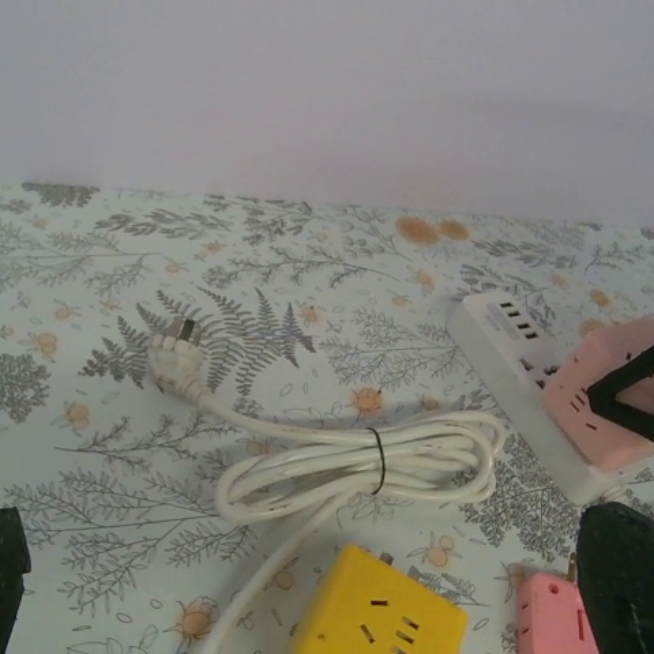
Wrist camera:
After exchanging the two side halves of this picture, would the left half contain the pink adapter at (609, 446)?
yes

Reading the camera's view from left to right, is the gripper reached after the pink adapter at (609, 446)?
no

